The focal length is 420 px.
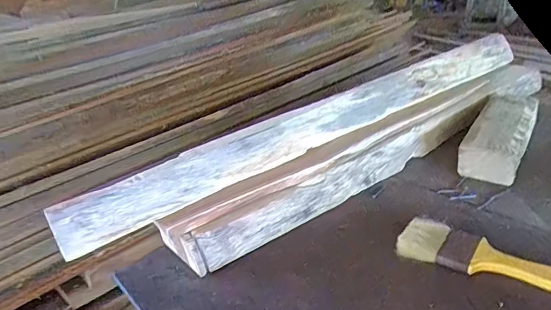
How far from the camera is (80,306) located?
1133 mm

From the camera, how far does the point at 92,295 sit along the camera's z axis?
3.574 feet

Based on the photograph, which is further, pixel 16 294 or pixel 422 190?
pixel 16 294

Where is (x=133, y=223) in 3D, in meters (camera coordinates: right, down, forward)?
(-0.129, 0.062, 0.381)

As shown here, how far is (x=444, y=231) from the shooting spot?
39.3cm

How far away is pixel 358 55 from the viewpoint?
1.616 m

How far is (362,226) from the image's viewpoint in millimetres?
428

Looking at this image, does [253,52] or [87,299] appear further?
[253,52]

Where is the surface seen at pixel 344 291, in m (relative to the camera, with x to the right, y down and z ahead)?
(0.059, 0.116, 0.356)

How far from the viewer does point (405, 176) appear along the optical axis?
50.7cm

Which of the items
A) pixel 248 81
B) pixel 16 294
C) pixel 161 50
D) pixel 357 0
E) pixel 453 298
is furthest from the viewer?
pixel 357 0

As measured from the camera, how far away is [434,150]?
55.1 centimetres

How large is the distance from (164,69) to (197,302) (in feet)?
4.120

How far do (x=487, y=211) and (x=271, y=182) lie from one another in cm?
22.1

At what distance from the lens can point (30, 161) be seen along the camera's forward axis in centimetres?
119.4

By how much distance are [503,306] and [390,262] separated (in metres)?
0.091

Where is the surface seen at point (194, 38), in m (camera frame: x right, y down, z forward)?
(-0.288, -0.413, 1.485)

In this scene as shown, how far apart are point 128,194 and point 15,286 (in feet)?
3.012

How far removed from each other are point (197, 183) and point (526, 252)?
0.306m

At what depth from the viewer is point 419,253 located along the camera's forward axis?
376 millimetres

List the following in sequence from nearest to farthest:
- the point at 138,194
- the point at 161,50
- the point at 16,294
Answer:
the point at 138,194 < the point at 16,294 < the point at 161,50

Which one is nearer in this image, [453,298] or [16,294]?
[453,298]

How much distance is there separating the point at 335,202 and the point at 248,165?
108 millimetres
